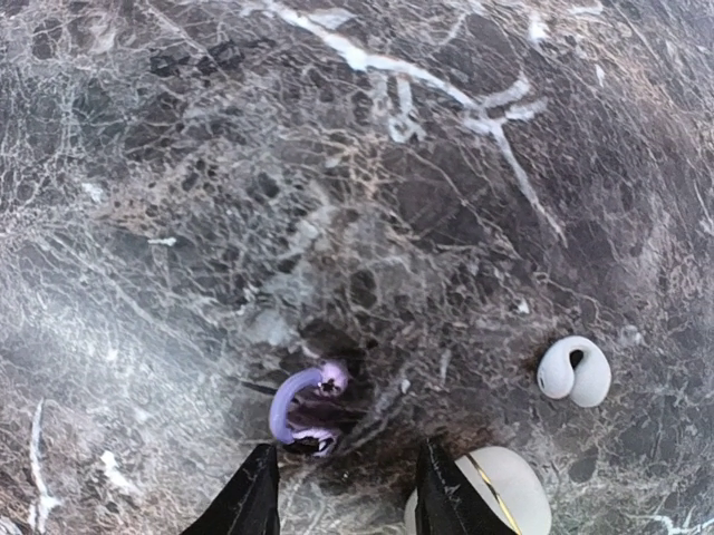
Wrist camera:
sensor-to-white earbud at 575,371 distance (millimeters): 111
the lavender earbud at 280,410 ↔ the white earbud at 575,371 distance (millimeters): 97
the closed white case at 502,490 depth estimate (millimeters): 94
